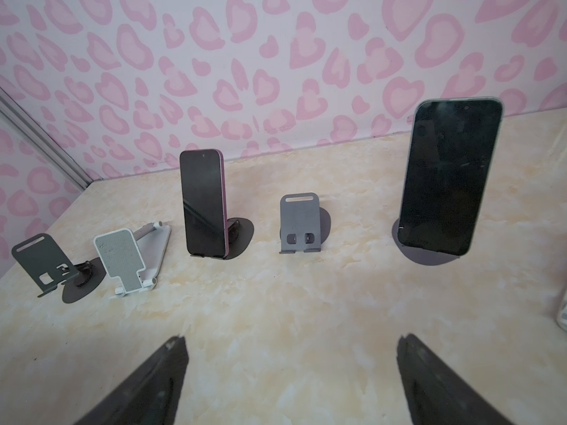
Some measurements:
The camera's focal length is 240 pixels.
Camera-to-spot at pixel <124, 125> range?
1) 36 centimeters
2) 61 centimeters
2
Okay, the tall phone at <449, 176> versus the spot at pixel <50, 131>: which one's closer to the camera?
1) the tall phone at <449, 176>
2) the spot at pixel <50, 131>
1
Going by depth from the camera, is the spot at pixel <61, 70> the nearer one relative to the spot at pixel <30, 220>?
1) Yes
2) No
1
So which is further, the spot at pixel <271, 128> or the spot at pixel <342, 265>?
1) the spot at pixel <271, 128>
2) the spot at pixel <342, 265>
1
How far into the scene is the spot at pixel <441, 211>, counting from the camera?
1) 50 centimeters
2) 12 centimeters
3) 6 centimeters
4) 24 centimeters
4
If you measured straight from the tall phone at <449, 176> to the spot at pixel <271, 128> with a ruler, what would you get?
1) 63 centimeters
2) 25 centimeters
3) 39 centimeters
3
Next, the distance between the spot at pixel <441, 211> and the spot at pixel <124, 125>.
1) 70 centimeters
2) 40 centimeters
1
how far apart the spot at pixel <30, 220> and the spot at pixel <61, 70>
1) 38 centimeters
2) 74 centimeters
1
